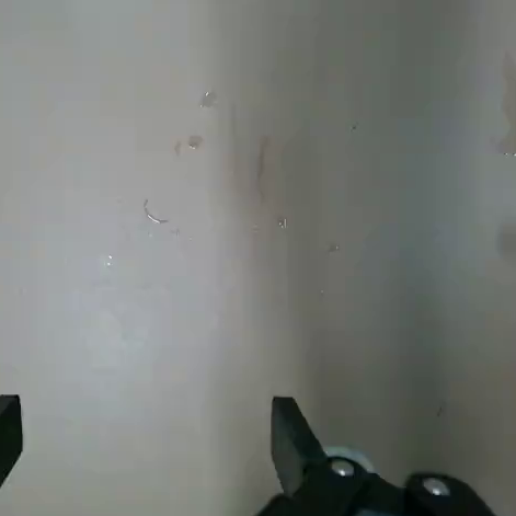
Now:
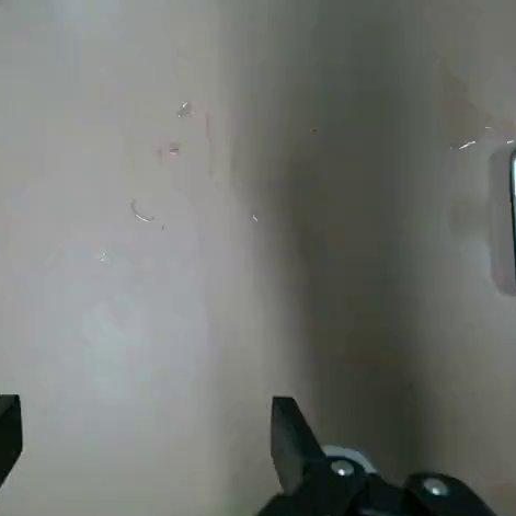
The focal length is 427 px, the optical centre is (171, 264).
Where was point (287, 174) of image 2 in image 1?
[316, 176]
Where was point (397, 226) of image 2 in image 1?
[432, 238]
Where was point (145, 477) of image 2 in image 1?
[145, 491]
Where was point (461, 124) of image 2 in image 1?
[514, 127]
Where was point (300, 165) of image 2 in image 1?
[331, 167]
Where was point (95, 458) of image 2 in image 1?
[94, 471]
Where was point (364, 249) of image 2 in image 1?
[395, 261]
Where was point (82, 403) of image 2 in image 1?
[81, 414]
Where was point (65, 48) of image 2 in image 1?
[71, 22]
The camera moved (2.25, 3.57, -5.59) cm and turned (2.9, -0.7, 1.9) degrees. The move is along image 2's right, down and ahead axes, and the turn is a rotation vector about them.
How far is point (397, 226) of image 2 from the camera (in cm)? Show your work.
Same point in image 1: (432, 238)
Lens distortion: small
With the camera's turn undone = (432, 238) rotated by (-2.9, 0.7, -1.9) degrees = (438, 251)
Shift in x = 438 − 397 = 41 px
Pixels from centre = 438 − 171 = 267 px
Depth = (focal length × move right − pixels from centre × move ahead) ÷ shift = (427 × 2.25 − 267 × (-5.59)) ÷ 41 = (960.75 − (-1492.53)) ÷ 41 = 2453.28 ÷ 41 = 59.8 cm
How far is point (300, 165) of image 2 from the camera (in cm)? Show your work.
Same point in image 1: (331, 167)
Lens distortion: small
With the camera's turn undone = (331, 167) rotated by (-2.9, 0.7, -1.9) degrees = (332, 184)
Shift in x = 332 − 300 = 32 px
Pixels from centre = 332 − 171 = 161 px
Depth = (focal length × move right − pixels from centre × move ahead) ÷ shift = (427 × 2.25 − 161 × (-5.59)) ÷ 32 = (960.75 − (-899.99)) ÷ 32 = 1860.74 ÷ 32 = 58.1 cm
